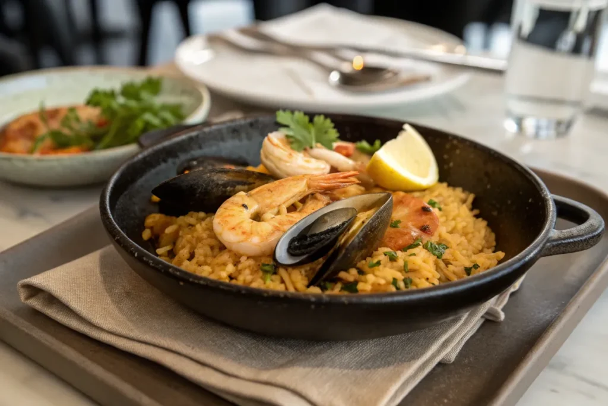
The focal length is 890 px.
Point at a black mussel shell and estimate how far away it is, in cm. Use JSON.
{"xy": [206, 187], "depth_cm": 46.5}
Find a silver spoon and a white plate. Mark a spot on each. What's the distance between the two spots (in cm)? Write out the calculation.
Silver spoon: at (335, 71), depth ≈ 75.0 cm
White plate: at (311, 78), depth ≈ 75.4 cm
Gap across the image ≈ 2.0 cm
Depth gap = 75.4 - 75.0 = 0.4 cm
Distance = √(gap across the image² + depth gap²) = √(2.0² + 0.4²) = 2.0 cm
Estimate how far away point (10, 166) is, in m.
0.55
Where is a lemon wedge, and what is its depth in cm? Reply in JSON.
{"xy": [404, 163], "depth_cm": 50.5}
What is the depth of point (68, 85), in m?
0.71
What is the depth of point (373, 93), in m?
0.72
